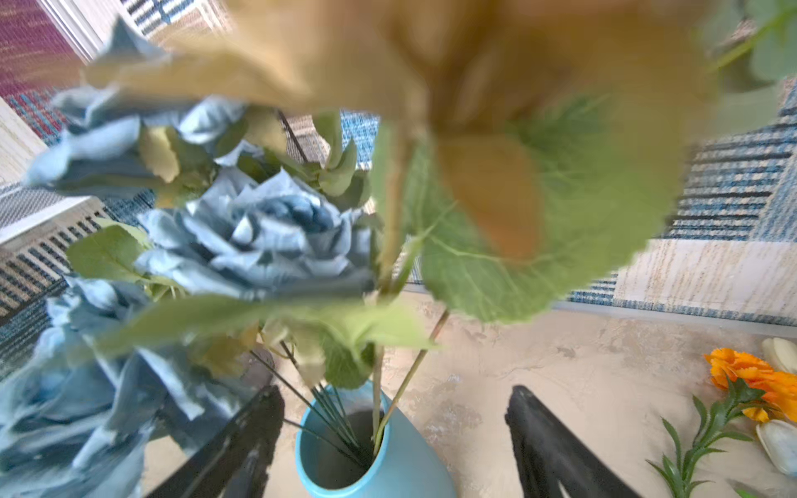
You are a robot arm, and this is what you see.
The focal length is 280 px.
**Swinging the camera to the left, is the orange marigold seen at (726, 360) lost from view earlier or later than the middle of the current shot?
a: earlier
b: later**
a: earlier

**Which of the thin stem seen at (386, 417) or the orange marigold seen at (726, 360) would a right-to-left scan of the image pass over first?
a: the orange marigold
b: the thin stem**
a: the orange marigold

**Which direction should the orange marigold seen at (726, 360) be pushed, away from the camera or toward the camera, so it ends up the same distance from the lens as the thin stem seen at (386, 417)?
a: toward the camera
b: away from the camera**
a: toward the camera

